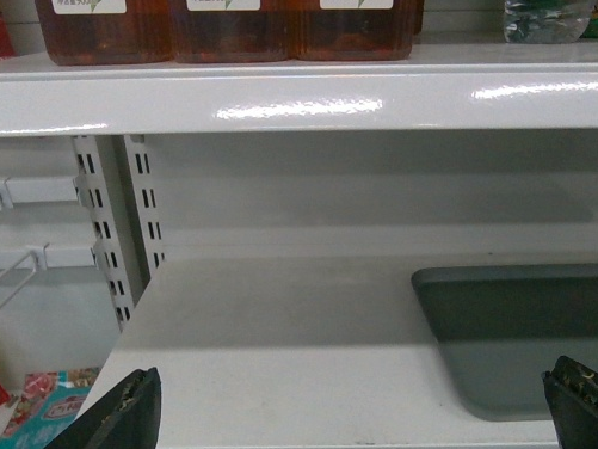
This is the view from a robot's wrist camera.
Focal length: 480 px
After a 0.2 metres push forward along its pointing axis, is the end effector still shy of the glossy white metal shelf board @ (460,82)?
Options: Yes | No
No

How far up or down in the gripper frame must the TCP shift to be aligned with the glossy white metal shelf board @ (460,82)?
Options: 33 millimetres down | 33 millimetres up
33 millimetres up

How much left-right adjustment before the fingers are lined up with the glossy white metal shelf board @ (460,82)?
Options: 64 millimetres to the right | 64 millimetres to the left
64 millimetres to the right

